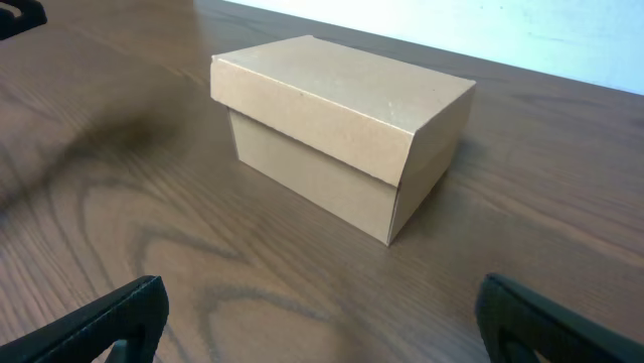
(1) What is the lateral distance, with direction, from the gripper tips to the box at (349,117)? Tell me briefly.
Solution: 0.8in to the right, approximately.
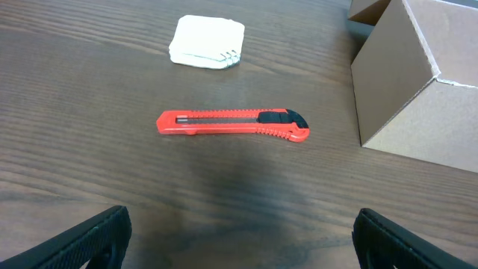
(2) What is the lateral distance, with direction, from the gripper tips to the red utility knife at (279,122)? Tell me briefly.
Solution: 1.5in to the right, approximately.
